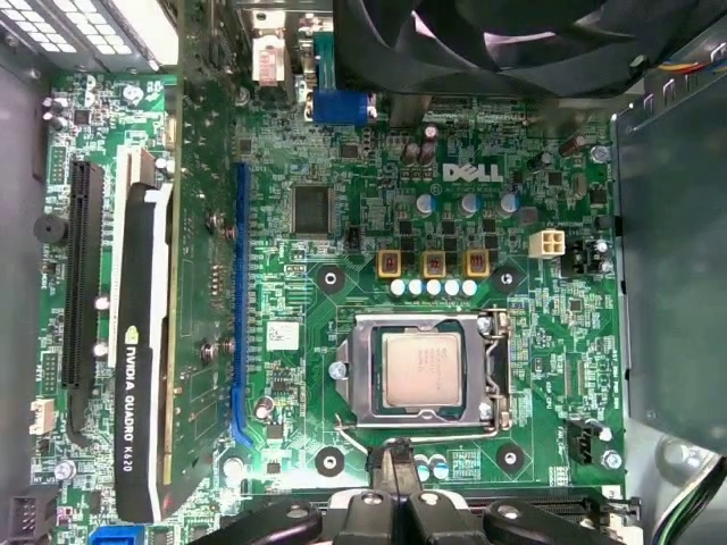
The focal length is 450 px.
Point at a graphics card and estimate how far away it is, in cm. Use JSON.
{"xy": [142, 376], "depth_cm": 11.5}
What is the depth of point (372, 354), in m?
0.185
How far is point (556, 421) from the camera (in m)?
0.191
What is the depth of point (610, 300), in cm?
19.6
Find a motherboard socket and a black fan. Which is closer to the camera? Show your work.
Motherboard socket: pixel (360, 392), depth ≈ 18.4 cm
Black fan: pixel (511, 47), depth ≈ 13.8 cm
Compare the depths: 13.8 < 18.4
Closer to the camera: black fan
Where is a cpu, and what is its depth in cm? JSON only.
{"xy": [423, 372], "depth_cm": 18.4}
